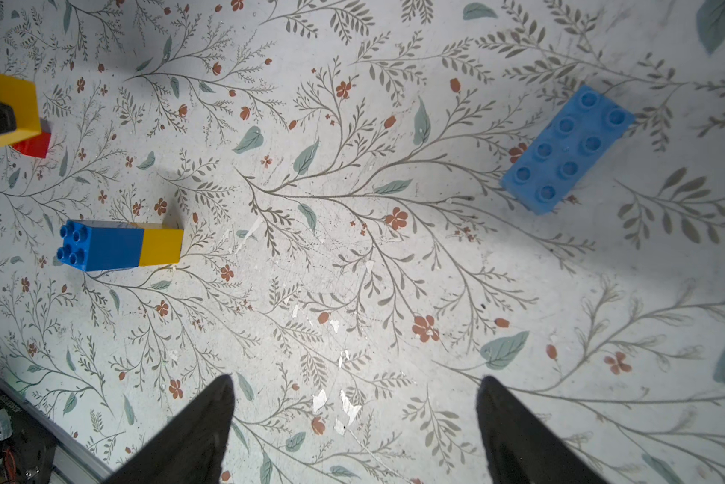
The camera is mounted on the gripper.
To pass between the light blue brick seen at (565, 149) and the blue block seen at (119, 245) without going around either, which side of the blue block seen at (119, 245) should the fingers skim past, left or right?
right
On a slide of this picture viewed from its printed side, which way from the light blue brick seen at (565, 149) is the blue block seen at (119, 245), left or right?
left
